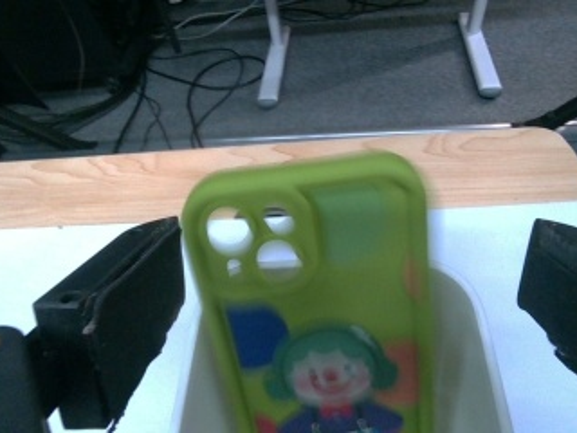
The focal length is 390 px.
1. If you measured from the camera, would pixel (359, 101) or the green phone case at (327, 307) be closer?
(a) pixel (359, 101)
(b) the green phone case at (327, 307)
b
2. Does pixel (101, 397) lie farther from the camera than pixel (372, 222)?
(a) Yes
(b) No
b
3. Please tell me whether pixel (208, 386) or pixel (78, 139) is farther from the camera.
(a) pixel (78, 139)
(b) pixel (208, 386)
a
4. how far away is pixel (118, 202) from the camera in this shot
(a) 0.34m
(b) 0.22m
a
